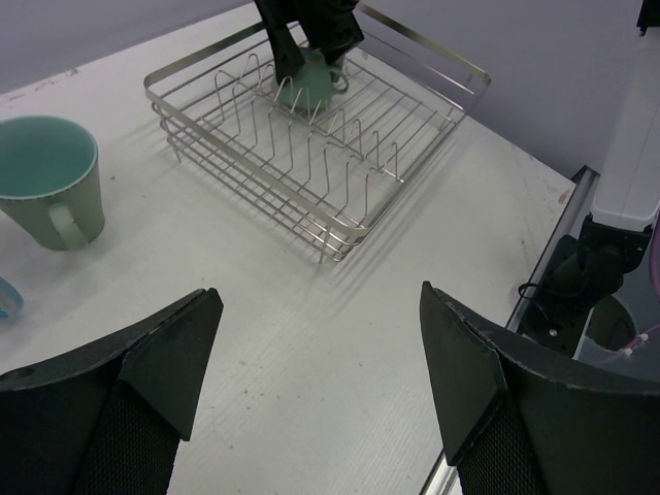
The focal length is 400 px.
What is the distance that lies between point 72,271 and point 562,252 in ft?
2.07

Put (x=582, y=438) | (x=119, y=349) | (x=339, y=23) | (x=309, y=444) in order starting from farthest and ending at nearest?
(x=339, y=23) > (x=309, y=444) > (x=119, y=349) > (x=582, y=438)

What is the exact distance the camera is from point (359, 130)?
2.107 ft

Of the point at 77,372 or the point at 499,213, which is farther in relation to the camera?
the point at 499,213

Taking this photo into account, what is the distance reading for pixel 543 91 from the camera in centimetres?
69.3

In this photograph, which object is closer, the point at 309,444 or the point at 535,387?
the point at 535,387

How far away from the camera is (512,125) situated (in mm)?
761

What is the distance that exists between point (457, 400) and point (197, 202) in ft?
1.50

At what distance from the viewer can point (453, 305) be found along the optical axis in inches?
4.85

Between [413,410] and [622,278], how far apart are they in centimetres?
28.4

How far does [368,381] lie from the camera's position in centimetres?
42.7

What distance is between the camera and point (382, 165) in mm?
610

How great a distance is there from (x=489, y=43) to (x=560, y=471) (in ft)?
2.57

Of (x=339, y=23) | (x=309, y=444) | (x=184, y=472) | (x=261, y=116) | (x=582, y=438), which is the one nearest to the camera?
(x=582, y=438)

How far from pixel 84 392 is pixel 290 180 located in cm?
49.5

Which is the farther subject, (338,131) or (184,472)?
(338,131)

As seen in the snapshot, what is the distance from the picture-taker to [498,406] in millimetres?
87

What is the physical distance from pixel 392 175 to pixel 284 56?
222mm

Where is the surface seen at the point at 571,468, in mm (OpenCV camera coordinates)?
(38, 35, 64)

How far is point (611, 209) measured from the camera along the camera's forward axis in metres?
0.42

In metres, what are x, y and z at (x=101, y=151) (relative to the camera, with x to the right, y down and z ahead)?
(-0.303, -0.128, 0.513)

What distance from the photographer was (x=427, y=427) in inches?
16.33

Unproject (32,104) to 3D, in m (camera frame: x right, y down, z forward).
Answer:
(-0.405, -0.195, 0.530)
